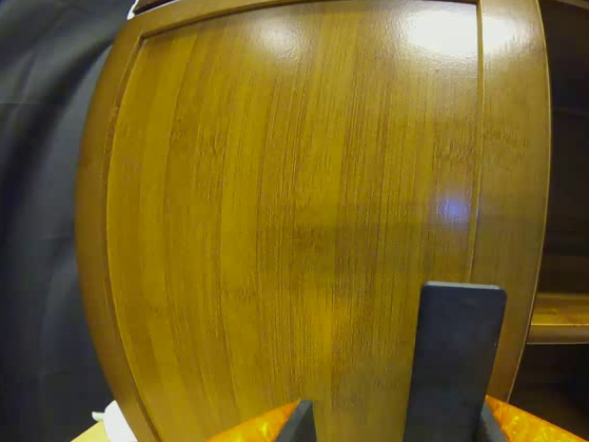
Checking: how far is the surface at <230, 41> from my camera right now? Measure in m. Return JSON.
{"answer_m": 0.16}
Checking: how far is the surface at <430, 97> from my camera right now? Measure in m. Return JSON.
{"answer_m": 0.14}
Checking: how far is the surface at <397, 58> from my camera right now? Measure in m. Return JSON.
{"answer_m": 0.14}
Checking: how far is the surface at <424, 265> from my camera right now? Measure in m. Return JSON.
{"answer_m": 0.14}
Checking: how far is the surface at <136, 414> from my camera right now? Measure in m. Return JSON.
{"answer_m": 0.22}
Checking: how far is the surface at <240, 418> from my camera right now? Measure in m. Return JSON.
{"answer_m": 0.19}
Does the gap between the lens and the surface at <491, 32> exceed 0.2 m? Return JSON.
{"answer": false}
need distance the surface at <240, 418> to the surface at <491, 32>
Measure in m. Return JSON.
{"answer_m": 0.29}
